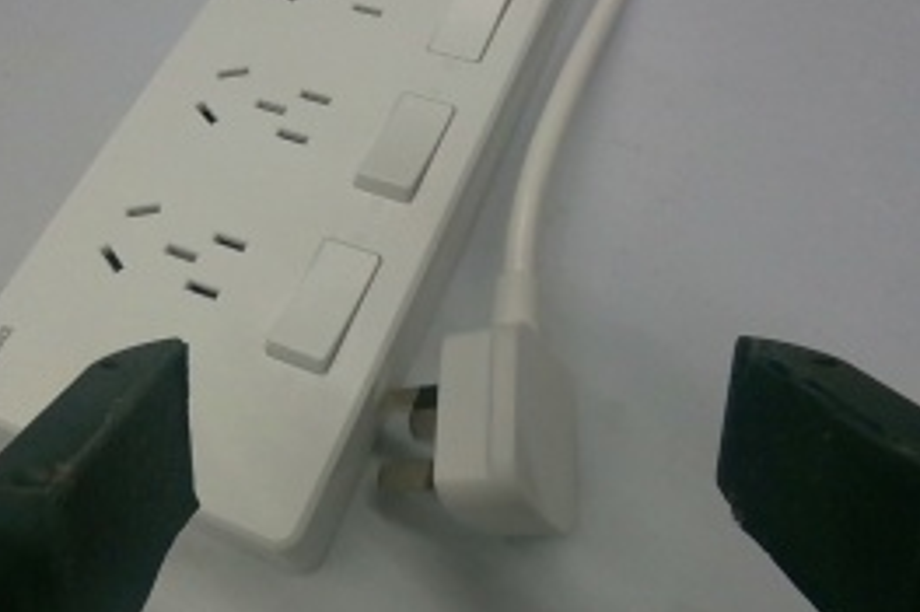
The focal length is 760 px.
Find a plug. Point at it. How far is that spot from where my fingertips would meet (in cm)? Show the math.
Where the fingertips would meet: pixel (447, 383), depth ≈ 11.2 cm
Plug: pixel (498, 473), depth ≈ 13.0 cm
Ahead = object depth - fingertip depth = 13.0 - 11.2 = 1.8 cm
Right of the fingertips ≈ 1.0 cm
Down from the fingertips ≈ 1.7 cm
Distance = √(ahead² + right² + down²) = √(1.8² + 1.0² + 1.7²) = 2.7 cm
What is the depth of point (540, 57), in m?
0.199
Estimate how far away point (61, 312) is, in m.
0.164
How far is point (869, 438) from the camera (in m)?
0.073
